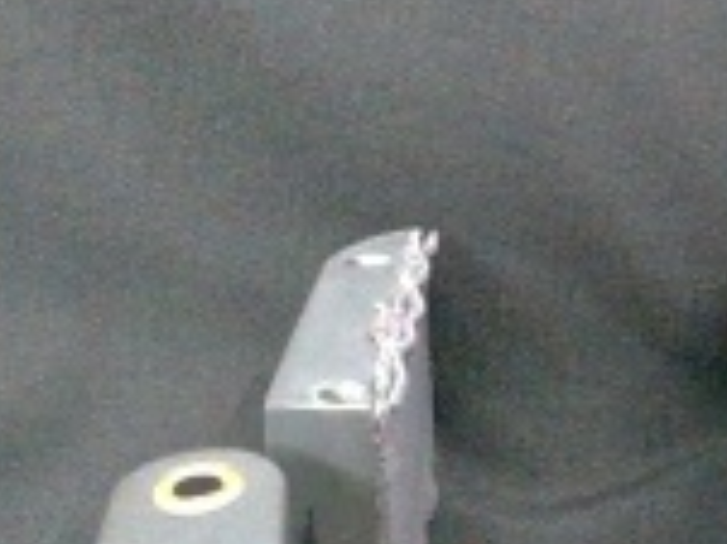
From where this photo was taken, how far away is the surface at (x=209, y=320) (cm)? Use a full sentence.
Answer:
Along the camera's viewing axis, the surface at (x=209, y=320) is 10.8 cm out.
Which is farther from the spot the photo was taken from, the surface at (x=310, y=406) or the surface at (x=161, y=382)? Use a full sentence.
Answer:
Comparing how far the surface at (x=310, y=406) and the surface at (x=161, y=382) are from the camera, the farther is the surface at (x=161, y=382).
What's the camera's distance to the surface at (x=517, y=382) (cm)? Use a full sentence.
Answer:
Relative to the camera, the surface at (x=517, y=382) sits at a depth of 10.7 cm.
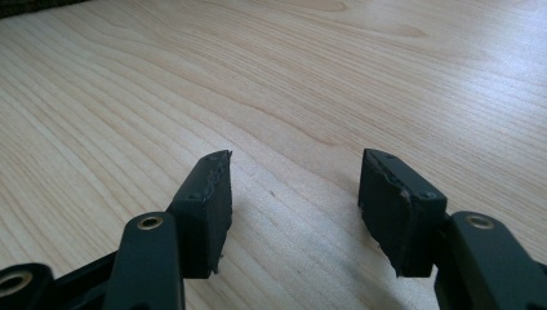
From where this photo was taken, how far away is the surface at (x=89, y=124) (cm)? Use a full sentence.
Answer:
Along the camera's viewing axis, the surface at (x=89, y=124) is 14.1 cm out.
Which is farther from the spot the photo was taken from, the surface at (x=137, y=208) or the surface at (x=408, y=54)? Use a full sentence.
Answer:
Comparing how far the surface at (x=137, y=208) and the surface at (x=408, y=54) are from the camera, the farther is the surface at (x=408, y=54).
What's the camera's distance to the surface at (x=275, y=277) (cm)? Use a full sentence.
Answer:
Relative to the camera, the surface at (x=275, y=277) sits at a depth of 9.8 cm.
